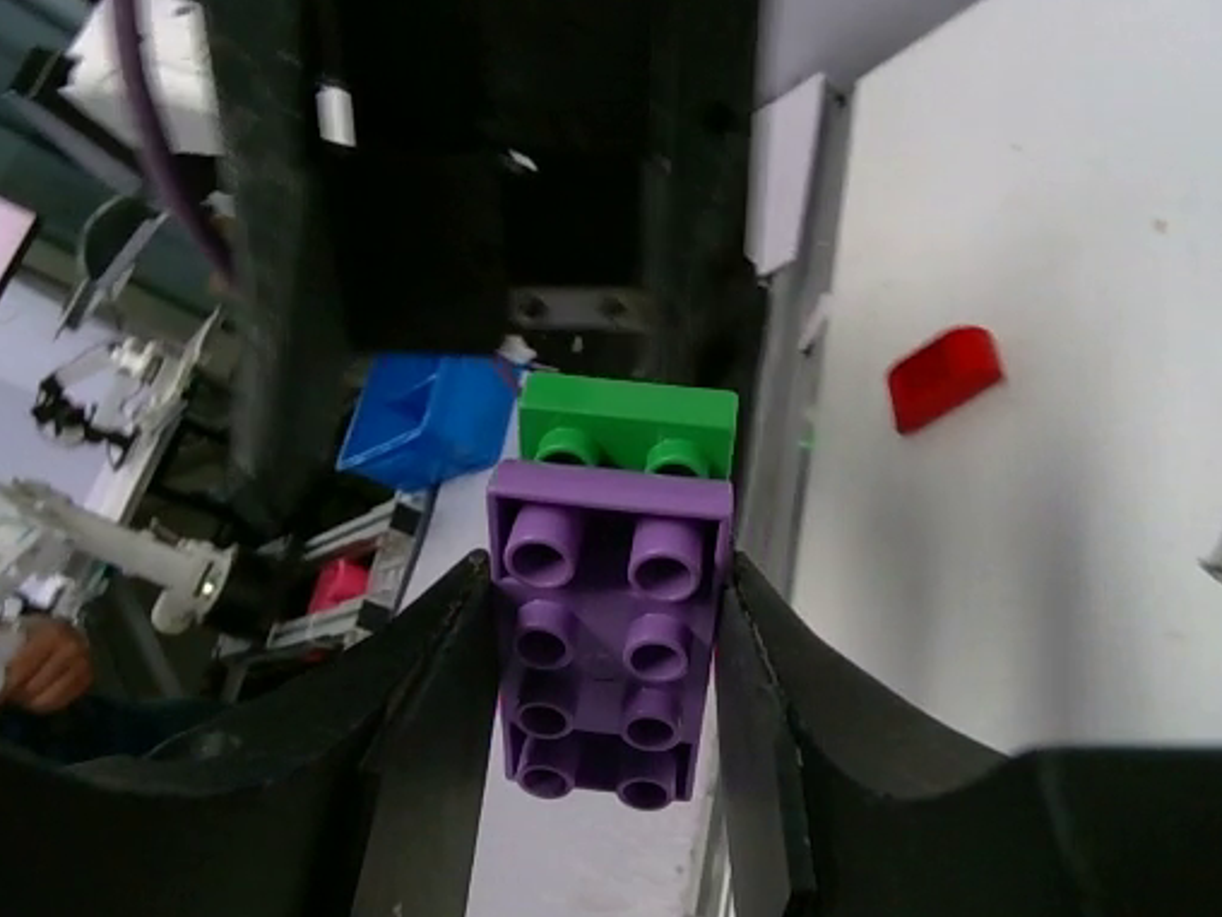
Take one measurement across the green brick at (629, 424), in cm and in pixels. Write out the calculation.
Physical span ≈ 3.1 cm
Endpoints: (519, 412), (734, 437)
Apparent span = √((734 − 519)² + (437 − 412)²) = 216 px
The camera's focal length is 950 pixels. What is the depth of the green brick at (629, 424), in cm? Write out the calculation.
Depth = focal length × physical span ÷ apparent span = 950 × 3.1 ÷ 216 = 13.6 cm
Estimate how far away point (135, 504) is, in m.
2.543
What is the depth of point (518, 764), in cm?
14.9
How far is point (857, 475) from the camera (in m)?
0.529
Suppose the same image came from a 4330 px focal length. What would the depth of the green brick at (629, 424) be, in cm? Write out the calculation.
Depth = focal length × physical span ÷ apparent span = 4330 × 3.1 ÷ 216 = 62.1 cm
